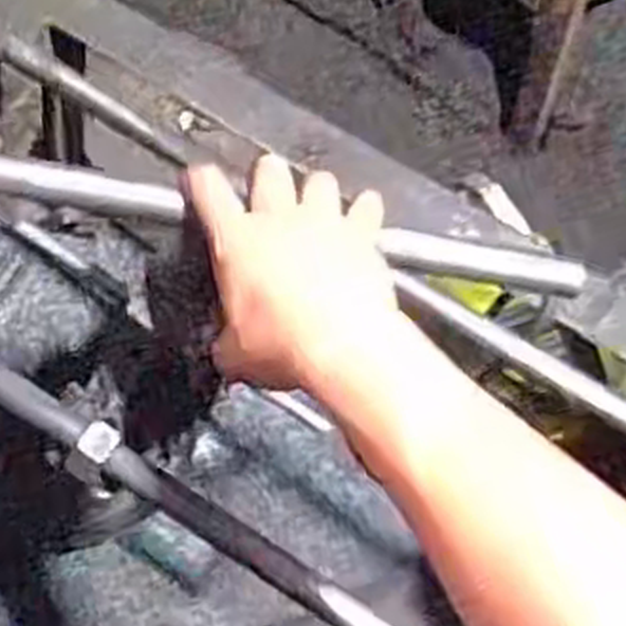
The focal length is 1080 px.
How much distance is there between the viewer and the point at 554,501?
0.385 meters

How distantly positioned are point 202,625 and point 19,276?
1.225 ft

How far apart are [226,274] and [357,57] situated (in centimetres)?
130.5

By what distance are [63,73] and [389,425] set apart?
1.360ft

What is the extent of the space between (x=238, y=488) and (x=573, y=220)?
0.794m

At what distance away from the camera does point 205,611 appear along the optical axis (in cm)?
103.3

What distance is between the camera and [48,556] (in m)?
0.987

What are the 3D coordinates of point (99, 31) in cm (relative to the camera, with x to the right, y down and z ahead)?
(-17.1, -22.7, 84.5)

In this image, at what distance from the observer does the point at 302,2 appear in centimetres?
175.3

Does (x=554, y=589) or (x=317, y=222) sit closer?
(x=554, y=589)

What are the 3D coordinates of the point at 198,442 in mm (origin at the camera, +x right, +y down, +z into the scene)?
(-117, 131, 1091)

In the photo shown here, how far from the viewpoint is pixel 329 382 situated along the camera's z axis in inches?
17.47

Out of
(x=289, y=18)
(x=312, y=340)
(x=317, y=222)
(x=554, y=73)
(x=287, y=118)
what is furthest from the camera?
(x=289, y=18)

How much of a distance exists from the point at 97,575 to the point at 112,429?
16.94 inches

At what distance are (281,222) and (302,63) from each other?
1.313m

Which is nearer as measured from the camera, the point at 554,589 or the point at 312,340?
the point at 554,589

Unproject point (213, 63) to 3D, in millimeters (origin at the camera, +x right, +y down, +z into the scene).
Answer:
(-80, -198, 847)

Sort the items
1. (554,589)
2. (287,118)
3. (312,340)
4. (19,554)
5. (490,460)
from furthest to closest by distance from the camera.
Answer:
(19,554) → (287,118) → (312,340) → (490,460) → (554,589)

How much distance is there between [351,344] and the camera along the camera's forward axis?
46.8 centimetres

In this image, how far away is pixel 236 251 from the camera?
513 millimetres

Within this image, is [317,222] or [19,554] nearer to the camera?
[317,222]

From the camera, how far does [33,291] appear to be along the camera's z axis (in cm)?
95.0

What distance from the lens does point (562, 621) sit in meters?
0.353
